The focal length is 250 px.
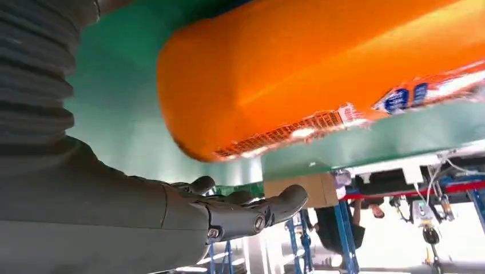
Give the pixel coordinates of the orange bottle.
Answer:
(320, 74)

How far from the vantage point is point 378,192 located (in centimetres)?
91.7
